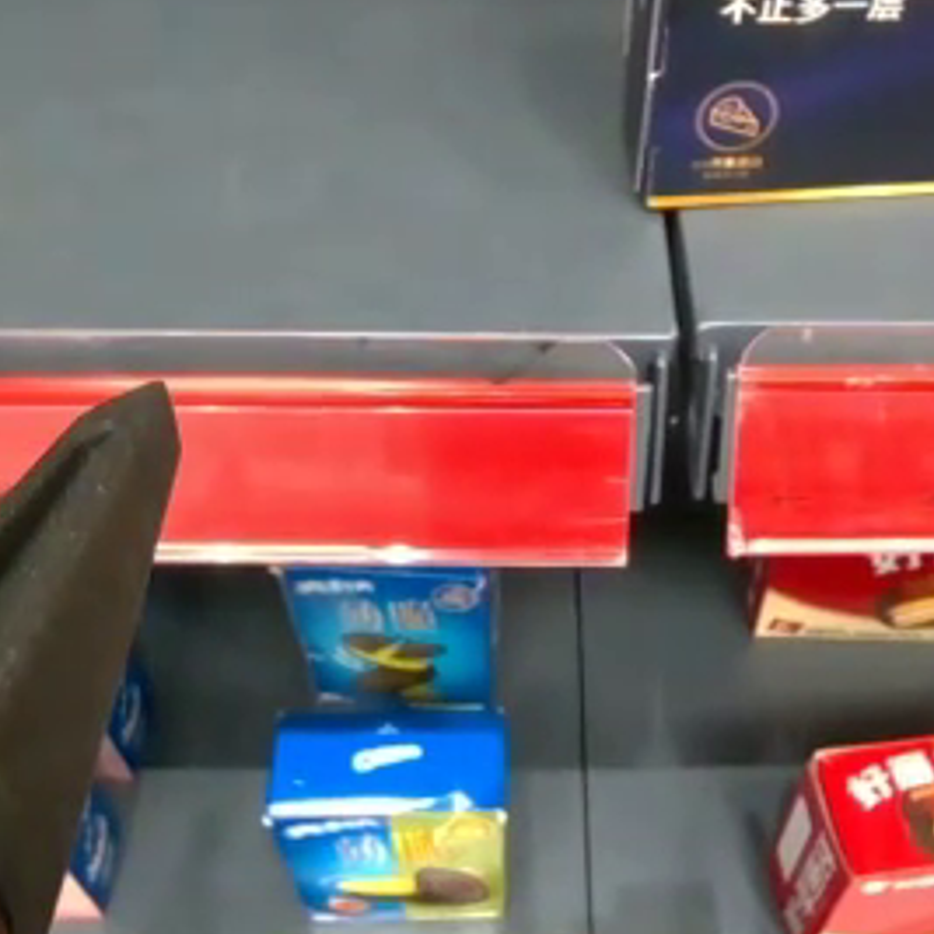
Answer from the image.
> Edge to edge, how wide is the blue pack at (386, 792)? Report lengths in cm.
9.5 centimetres.
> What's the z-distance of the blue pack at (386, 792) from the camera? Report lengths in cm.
46.0 centimetres.
